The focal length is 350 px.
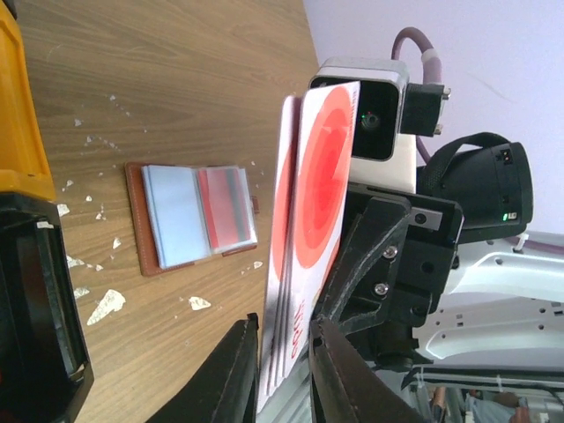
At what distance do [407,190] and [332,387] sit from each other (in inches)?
5.73

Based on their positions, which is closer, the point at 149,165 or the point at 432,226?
the point at 432,226

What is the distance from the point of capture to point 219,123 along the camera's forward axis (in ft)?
1.42

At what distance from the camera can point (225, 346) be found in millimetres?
74

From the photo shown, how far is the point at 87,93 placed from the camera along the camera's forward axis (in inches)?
11.41

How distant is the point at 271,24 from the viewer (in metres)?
0.60

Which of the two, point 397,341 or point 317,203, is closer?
point 317,203

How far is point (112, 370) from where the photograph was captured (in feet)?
0.87

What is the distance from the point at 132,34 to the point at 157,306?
0.27 metres

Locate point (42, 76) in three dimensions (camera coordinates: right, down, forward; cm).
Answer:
(-18.2, -10.6, 26.2)

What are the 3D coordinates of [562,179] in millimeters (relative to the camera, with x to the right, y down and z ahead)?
(511, -65, 620)

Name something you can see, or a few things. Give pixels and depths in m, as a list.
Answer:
- card holder (189, 215): 0.348 m

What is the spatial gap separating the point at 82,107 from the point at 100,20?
93 millimetres

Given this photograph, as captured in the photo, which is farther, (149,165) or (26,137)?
(149,165)

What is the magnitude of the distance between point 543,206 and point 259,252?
55.8 centimetres

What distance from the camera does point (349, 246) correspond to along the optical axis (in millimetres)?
146

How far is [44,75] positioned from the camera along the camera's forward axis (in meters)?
0.26

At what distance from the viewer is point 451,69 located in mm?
674
